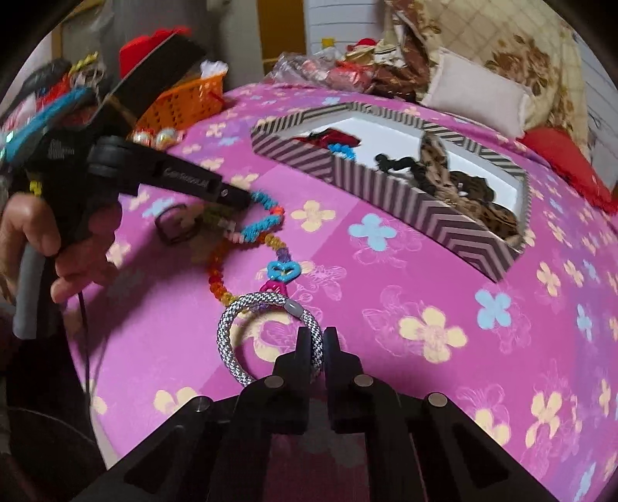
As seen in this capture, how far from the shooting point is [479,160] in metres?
0.26

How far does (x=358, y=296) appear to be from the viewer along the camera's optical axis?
0.493 ft

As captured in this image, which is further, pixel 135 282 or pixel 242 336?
pixel 135 282

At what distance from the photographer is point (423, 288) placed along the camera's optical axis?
15.1 cm

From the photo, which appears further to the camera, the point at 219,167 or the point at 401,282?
the point at 219,167

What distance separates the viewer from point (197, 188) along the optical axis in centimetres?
12.2

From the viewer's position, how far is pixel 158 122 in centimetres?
37.8

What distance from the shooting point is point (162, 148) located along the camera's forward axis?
1.171 feet

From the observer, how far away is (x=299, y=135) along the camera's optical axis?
1.047 ft

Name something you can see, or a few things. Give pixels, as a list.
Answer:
- black-and-white woven cord ring [228, 351]

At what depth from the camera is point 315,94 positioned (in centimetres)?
57.2

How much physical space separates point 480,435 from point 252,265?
165mm

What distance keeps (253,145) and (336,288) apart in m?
0.24

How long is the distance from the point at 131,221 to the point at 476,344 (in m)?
0.36

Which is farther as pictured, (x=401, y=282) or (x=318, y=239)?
(x=318, y=239)

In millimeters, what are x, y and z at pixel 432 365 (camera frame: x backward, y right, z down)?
(-118, 70, 53)

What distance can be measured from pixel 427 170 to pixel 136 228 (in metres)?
0.32

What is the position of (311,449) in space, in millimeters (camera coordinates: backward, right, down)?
(-96, 0, 88)
